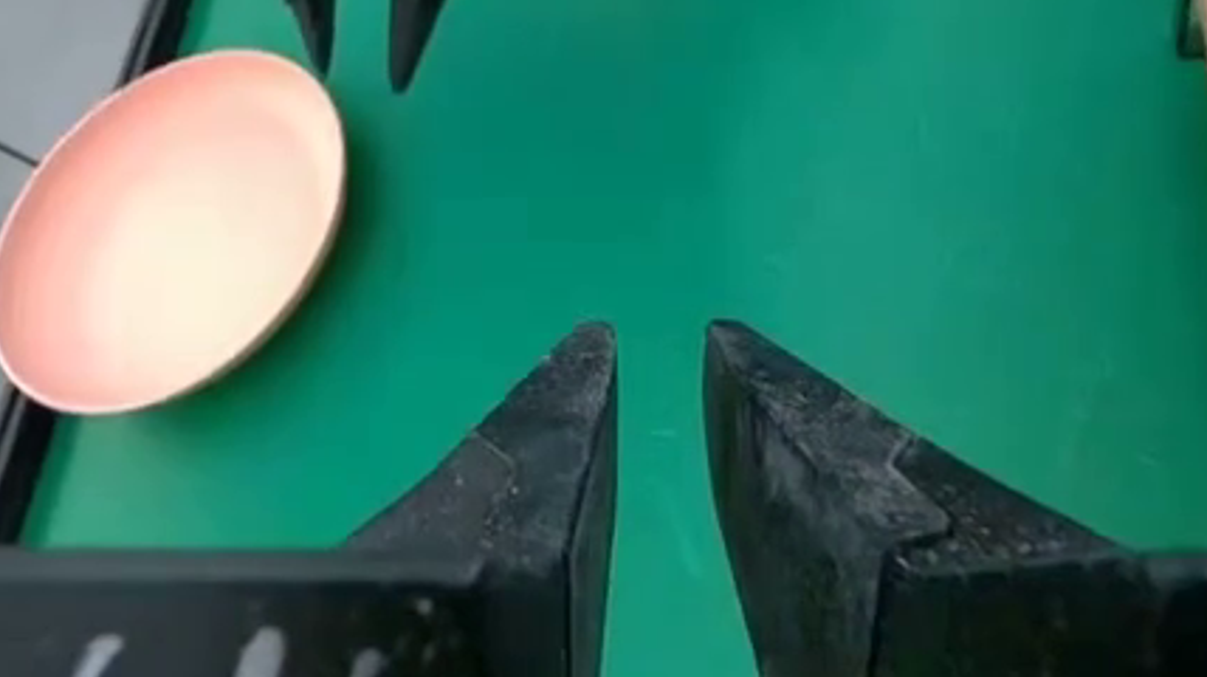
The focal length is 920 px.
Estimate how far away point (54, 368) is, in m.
0.429
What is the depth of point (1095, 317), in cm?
28.1
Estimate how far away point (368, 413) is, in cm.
37.3
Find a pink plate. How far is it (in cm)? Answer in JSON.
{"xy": [167, 232], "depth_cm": 46.7}
